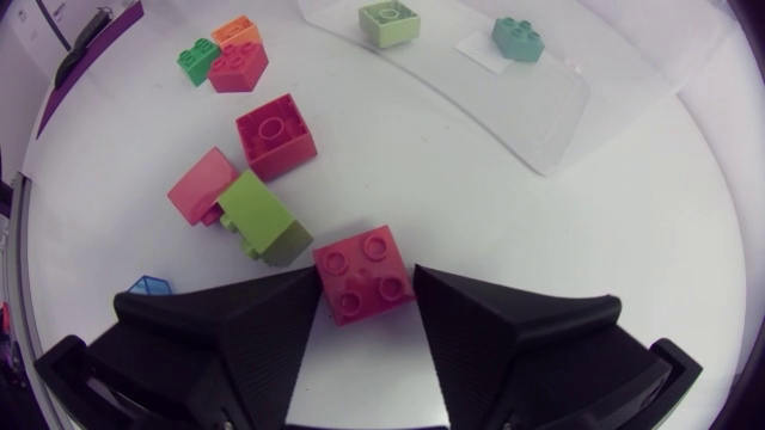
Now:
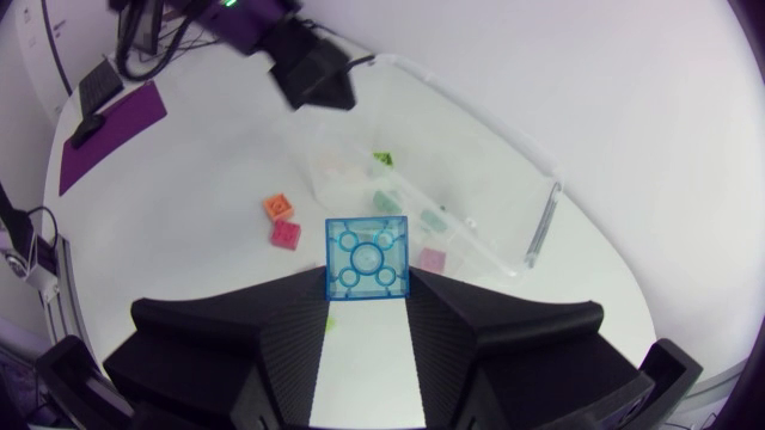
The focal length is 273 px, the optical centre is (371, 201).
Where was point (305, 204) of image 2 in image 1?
[285, 29]
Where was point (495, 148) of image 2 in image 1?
out of view
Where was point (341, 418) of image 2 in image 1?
out of view
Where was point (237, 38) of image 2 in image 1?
out of view
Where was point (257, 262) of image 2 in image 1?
[186, 121]
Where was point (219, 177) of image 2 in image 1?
[175, 39]
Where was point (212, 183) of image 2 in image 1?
[164, 48]
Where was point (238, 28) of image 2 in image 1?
out of view
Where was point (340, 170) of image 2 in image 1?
out of view
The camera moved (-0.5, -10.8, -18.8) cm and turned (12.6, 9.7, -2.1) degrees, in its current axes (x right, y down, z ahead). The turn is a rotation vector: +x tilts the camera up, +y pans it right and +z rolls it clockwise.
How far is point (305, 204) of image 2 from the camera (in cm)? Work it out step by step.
In image 1: (285, 29)
Lens distortion: too large to triangulate
Depth ≈ 38.6 cm
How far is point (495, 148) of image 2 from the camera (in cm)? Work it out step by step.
In image 1: out of view, so can't triangulate
Depth ≈ 31.1 cm
